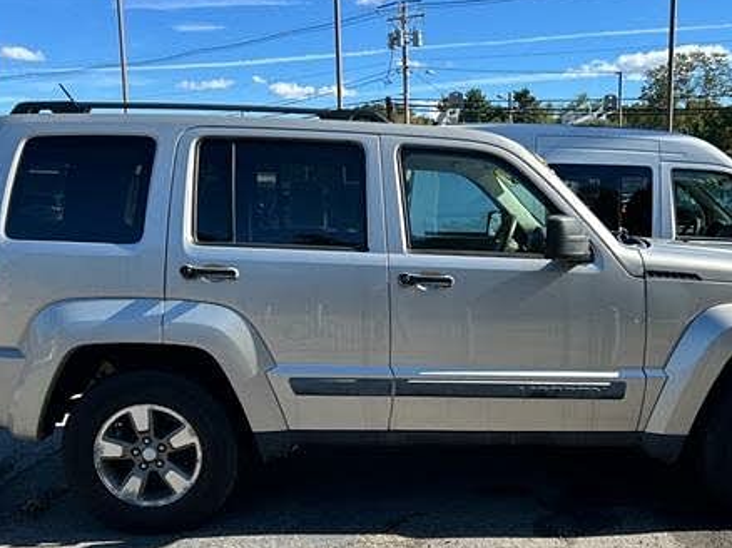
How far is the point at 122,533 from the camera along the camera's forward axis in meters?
4.08

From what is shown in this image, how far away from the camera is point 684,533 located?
385 centimetres

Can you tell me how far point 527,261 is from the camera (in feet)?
12.6

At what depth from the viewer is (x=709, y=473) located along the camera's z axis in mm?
3883

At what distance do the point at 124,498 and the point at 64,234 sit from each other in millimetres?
1310

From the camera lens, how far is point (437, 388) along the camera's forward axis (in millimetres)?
3874

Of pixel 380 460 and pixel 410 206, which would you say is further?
pixel 380 460

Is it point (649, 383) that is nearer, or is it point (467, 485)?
point (649, 383)

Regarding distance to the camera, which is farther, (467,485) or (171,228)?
(467,485)

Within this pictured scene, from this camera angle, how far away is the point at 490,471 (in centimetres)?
481

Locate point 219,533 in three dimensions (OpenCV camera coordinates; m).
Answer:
(-0.73, 1.30, 4.05)

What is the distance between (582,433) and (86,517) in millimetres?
2621

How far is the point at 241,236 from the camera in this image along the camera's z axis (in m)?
3.94

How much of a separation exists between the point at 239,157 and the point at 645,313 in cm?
209

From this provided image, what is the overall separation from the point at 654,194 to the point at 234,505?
5452mm

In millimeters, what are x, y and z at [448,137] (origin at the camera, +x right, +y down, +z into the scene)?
(405, -662, 4000)

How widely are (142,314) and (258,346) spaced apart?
1.80 feet

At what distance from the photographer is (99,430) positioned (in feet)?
13.1

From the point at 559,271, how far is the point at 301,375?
4.32ft

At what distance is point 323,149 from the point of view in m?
4.00

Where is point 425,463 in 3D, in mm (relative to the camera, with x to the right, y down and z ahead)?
(368, 1179, 4990)
